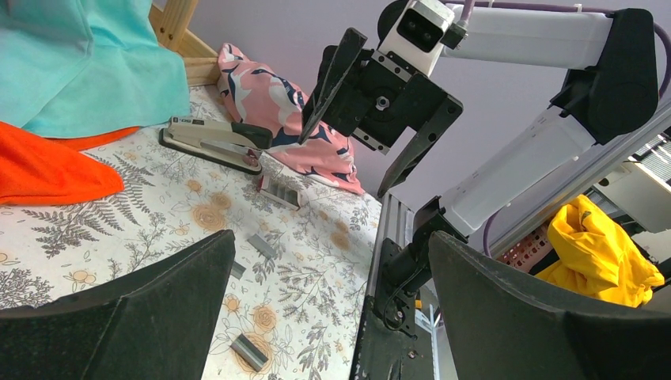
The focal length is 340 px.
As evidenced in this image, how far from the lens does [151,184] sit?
400 millimetres

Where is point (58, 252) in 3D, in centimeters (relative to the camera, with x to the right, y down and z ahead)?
(-23.4, 5.0, 28.3)

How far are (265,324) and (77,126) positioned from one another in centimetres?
30.6

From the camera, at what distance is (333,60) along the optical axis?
0.331 metres

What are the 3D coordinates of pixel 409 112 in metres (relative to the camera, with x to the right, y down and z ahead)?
(0.075, -0.085, 0.355)

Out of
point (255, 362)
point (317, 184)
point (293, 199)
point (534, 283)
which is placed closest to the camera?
point (534, 283)

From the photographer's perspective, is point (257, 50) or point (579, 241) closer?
point (579, 241)

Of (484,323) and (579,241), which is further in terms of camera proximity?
(579,241)

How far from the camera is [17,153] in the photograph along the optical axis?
0.938ft

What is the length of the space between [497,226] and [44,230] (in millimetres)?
821

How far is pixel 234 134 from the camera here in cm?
49.2

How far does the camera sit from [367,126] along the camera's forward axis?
0.385 meters

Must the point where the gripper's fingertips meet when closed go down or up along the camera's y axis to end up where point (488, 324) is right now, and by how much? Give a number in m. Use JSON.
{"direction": "down", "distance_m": 0.017}

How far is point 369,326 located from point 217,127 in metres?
0.345

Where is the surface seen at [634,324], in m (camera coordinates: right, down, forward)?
(0.042, 0.018, 0.048)

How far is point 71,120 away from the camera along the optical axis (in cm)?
37.5

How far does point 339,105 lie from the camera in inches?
14.53

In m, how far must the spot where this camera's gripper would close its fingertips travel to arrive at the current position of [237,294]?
0.254

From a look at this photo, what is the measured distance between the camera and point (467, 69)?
0.701 m

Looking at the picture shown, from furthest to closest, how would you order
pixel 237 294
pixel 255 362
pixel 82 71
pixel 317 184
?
1. pixel 317 184
2. pixel 82 71
3. pixel 237 294
4. pixel 255 362

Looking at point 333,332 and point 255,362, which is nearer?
point 255,362

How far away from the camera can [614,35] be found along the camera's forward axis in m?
0.343

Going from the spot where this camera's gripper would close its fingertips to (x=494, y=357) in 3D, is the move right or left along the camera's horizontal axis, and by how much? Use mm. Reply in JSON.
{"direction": "right", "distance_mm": 44}

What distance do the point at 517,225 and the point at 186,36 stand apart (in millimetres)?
822

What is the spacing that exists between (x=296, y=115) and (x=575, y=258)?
1.952ft

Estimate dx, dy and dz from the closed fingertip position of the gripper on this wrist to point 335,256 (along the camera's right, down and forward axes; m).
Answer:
(-0.001, 0.077, 0.371)

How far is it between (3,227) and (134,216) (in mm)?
100
